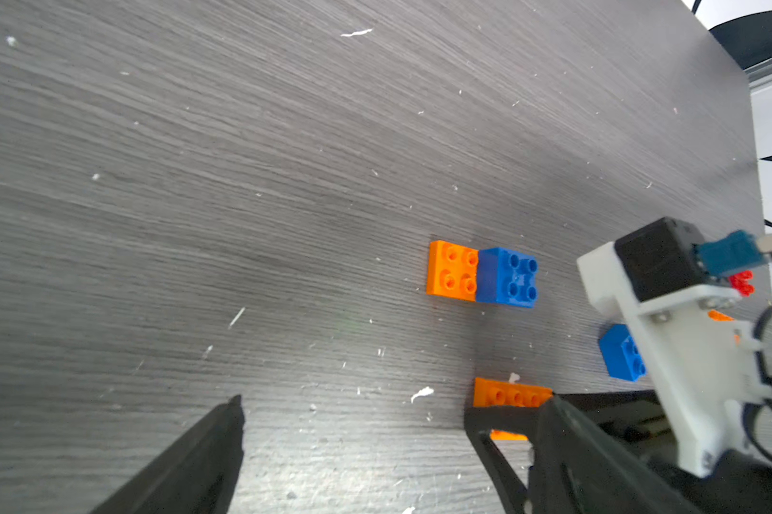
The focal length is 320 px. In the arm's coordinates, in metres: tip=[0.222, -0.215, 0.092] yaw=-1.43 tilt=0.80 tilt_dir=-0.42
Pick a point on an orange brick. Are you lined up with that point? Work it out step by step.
Orange brick: pixel (452, 260)
Spot straight below the gripper: (307, 374)
Offset right in the picture ≈ 0.084 m
Offset up in the picture ≈ 0.058 m
Picture right, in the arm's axes = (cos(yaw), sin(yaw)) = (cos(-1.43), sin(-1.43)) = (0.140, -0.990)
Picture up, in the arm's axes = (-sin(yaw), cos(yaw)) = (0.990, 0.140)
Move = offset right * picture right + offset up * picture up = 0.084 * (0.140, -0.990) + 0.058 * (0.990, 0.140) = (0.069, -0.075) m
Goal = tip + move = (0.222, -0.215) + (0.069, -0.075) = (0.291, -0.290) m
Distance to move = sqrt(0.069^2 + (-0.075)^2) = 0.102 m
Lined up (within 0.02 m)? 0.102 >= 0.02, so no
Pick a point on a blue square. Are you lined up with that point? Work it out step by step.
Blue square: pixel (507, 268)
Spot straight below the gripper: (307, 374)
Offset right in the picture ≈ 0.112 m
Offset up in the picture ≈ 0.053 m
Picture right, in the arm's axes = (cos(yaw), sin(yaw)) = (cos(-1.43), sin(-1.43)) = (0.140, -0.990)
Picture up, in the arm's axes = (-sin(yaw), cos(yaw)) = (0.990, 0.140)
Move = offset right * picture right + offset up * picture up = 0.112 * (0.140, -0.990) + 0.053 * (0.990, 0.140) = (0.068, -0.103) m
Goal = tip + move = (0.222, -0.215) + (0.068, -0.103) = (0.290, -0.318) m
Distance to move = sqrt(0.068^2 + (-0.103)^2) = 0.123 m
Lined up (within 0.02 m)? 0.123 >= 0.02, so no
